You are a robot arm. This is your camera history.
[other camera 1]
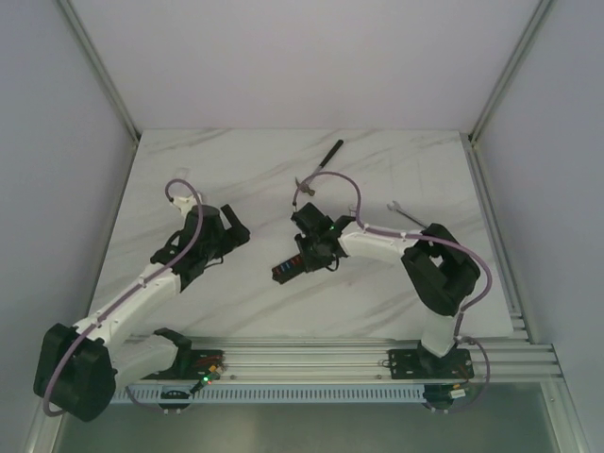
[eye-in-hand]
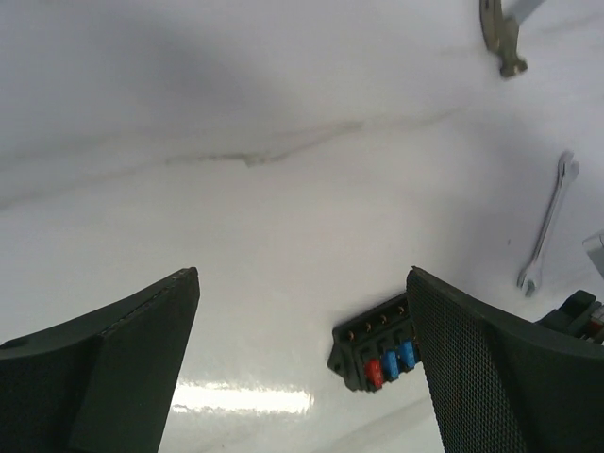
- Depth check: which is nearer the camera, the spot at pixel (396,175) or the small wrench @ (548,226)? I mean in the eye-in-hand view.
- the spot at pixel (396,175)
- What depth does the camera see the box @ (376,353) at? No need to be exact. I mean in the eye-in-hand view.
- 26 cm
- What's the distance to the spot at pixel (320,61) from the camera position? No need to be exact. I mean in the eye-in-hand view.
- 26 cm
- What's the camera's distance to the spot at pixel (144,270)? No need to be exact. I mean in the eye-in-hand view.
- 22 cm
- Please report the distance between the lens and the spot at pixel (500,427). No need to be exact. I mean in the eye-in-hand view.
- 8 cm
